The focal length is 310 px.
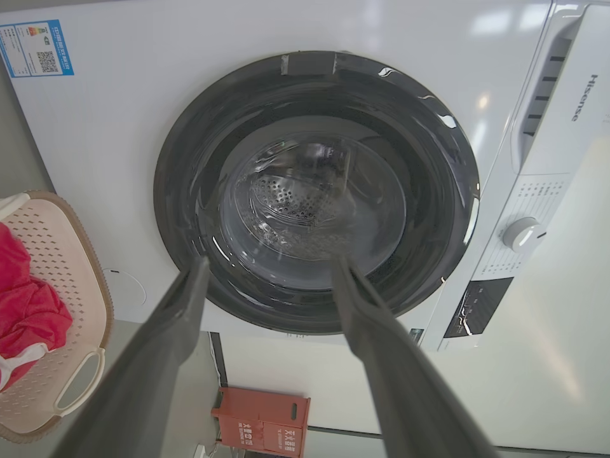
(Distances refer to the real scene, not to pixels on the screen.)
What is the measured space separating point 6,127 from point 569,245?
56.16 inches

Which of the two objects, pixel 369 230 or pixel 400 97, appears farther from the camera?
pixel 369 230

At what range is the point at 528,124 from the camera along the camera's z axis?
48.9cm

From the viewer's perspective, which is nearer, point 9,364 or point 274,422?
point 9,364

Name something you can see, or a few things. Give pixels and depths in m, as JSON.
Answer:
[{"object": "dial", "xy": [523, 233], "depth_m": 0.582}]

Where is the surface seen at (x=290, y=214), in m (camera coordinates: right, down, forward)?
(-0.029, -0.027, 0.584)

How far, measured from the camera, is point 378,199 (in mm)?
545

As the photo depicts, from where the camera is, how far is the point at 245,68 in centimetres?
41.1

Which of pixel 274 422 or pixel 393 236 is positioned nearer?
pixel 393 236

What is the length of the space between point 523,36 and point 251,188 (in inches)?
17.07

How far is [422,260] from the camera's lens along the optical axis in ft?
1.836

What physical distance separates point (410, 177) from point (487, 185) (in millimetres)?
142

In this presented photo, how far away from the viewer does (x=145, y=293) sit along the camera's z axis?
2.141 feet

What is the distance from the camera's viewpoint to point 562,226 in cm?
97.8

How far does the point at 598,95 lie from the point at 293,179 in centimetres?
46.2

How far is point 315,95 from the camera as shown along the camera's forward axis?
1.467ft

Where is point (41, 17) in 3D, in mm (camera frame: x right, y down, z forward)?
(-362, -295, 393)

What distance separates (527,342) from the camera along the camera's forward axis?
1.222 m
